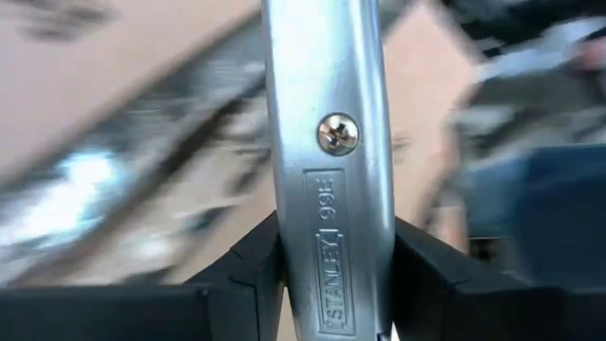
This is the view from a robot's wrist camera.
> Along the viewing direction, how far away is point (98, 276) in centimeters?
13
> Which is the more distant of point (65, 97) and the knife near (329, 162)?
point (65, 97)
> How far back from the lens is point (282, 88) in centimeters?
7
